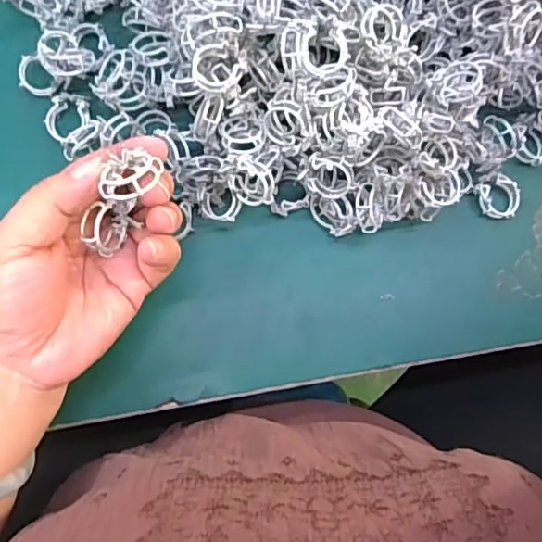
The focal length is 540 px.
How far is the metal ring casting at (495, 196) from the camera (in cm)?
35.0
